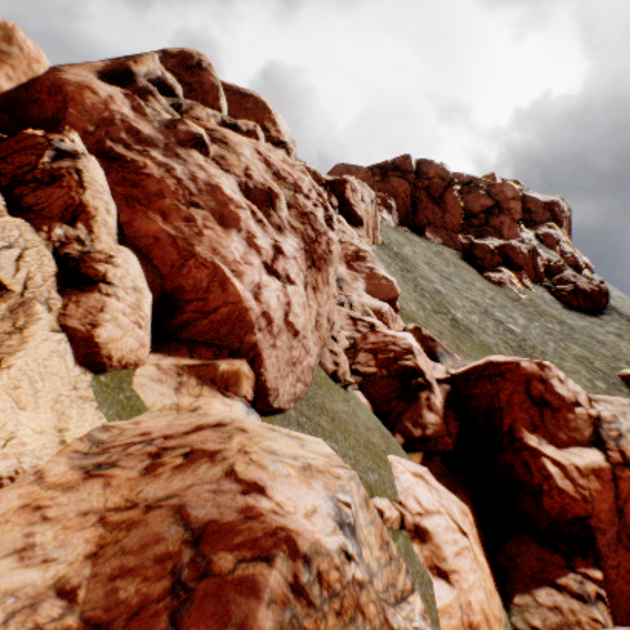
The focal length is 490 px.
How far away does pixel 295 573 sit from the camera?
428cm

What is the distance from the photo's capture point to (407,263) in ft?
154

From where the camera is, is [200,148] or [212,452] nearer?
[212,452]

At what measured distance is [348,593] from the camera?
4.35m

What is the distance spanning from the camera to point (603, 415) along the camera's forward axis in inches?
587

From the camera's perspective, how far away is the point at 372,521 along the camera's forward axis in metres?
5.75

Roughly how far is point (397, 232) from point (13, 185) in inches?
1989

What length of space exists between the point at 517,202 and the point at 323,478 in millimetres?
77265

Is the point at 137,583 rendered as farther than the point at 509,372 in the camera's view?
No

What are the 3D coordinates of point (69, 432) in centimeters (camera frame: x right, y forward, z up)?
(-306, 663, -143)

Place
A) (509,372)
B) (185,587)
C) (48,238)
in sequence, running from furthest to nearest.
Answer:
(509,372), (48,238), (185,587)

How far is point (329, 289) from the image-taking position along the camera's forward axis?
13177mm

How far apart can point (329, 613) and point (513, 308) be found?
5282cm

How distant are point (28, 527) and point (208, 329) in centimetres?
525

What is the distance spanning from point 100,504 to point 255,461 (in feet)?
5.07

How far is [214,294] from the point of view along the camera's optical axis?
32.6 feet

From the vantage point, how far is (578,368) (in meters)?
42.5

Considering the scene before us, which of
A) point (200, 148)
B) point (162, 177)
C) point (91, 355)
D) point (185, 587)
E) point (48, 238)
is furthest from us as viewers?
point (200, 148)

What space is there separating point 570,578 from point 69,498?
37.1 ft

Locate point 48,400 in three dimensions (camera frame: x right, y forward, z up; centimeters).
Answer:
(-332, 655, -101)

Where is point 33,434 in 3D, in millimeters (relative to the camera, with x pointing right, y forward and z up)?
(-3245, 6125, -1327)

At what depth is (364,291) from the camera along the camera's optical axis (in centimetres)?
2755
